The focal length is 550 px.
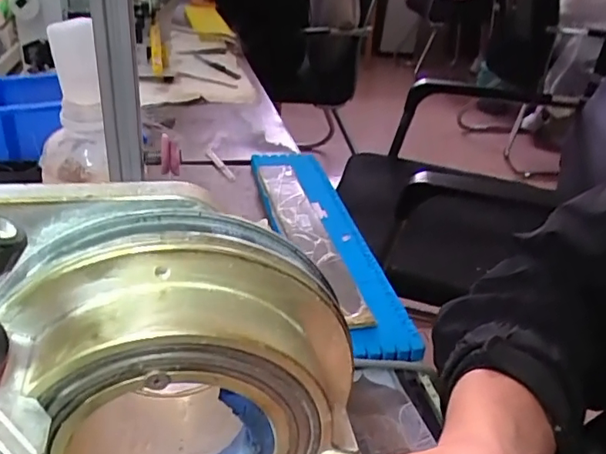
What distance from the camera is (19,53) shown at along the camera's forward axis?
2.599ft

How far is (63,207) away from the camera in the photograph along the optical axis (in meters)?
0.160

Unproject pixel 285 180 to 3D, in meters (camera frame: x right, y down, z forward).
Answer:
(-0.019, -0.050, 0.592)

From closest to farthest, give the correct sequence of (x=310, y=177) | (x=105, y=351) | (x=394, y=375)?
(x=105, y=351) → (x=394, y=375) → (x=310, y=177)

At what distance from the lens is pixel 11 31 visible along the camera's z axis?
0.761 metres

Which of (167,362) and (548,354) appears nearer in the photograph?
(167,362)

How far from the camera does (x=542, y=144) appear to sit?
8.000 ft

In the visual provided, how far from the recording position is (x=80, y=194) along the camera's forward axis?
6.33 inches

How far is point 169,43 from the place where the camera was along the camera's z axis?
84.0 cm

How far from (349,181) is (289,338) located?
1.003m

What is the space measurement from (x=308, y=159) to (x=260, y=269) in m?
0.517

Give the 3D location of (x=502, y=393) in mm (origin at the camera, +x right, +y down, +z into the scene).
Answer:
(94, 78, 262)

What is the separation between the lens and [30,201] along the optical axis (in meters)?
0.156

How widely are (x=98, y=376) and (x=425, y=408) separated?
0.955 ft

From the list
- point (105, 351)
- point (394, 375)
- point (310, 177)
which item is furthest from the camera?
point (310, 177)

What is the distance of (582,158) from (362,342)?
84.1cm

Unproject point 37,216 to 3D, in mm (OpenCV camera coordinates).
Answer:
(-78, -3, 158)

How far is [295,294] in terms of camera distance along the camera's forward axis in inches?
6.53

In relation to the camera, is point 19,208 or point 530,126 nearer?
point 19,208

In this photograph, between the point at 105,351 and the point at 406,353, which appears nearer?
the point at 105,351

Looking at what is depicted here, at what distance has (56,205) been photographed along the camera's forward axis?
15.9cm

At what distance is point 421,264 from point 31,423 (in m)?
0.786

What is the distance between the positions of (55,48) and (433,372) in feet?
1.116
